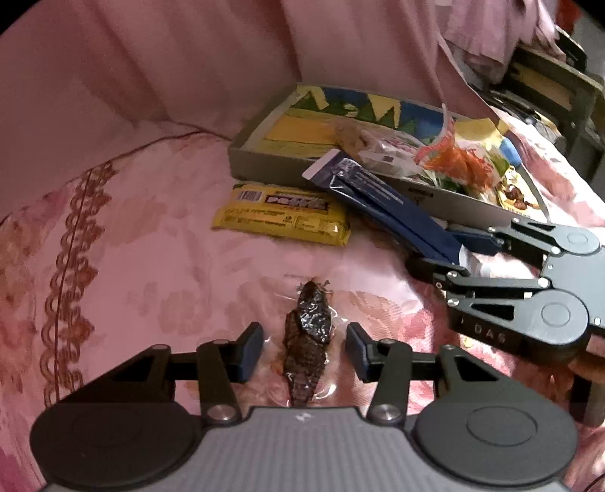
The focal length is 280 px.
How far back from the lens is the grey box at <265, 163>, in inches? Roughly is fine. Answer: 10
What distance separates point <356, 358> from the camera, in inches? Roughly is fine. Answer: 5
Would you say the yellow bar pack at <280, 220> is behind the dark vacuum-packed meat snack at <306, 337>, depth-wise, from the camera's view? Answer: Yes
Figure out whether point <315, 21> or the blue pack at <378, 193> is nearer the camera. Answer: blue pack at <378, 193>
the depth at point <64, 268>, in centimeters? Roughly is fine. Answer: 17
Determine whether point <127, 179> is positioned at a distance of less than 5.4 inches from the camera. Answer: No
